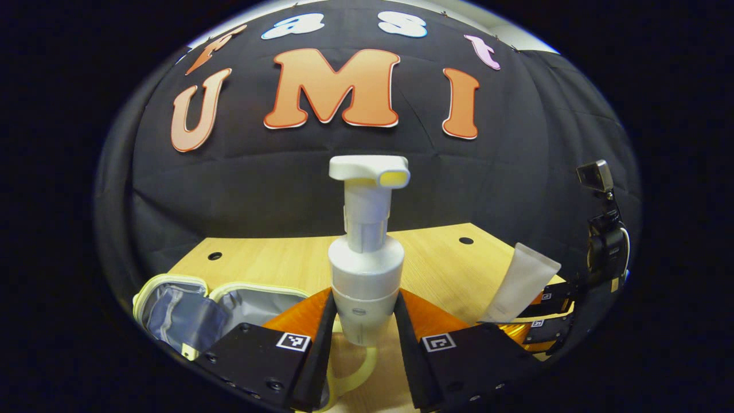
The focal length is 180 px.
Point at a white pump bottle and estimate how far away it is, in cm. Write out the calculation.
Pixel: (365, 253)
Endpoints: (328, 250), (403, 251)
Size in the image = √((403 − 328)² + (251 − 250)²) = 75 px
True size ≈ 4.2 cm
Distance = focal length × true size / size in the image = 180 × 4.2 / 75 = 10.1 cm
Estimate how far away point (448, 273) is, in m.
0.419
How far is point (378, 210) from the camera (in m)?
0.083
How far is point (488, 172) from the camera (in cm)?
64.6
